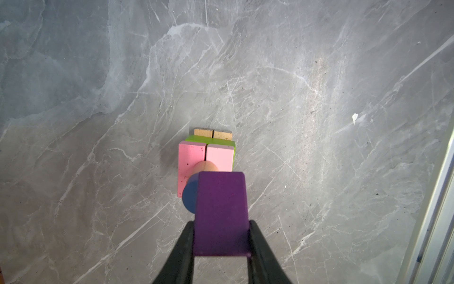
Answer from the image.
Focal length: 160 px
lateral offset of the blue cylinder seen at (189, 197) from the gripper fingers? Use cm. 2.5 cm to the left to line up with the blue cylinder seen at (189, 197).
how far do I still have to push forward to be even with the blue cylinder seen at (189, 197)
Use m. The blue cylinder seen at (189, 197) is 0.037 m ahead.
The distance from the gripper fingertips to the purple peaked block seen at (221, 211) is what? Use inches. 0.5 in, roughly.
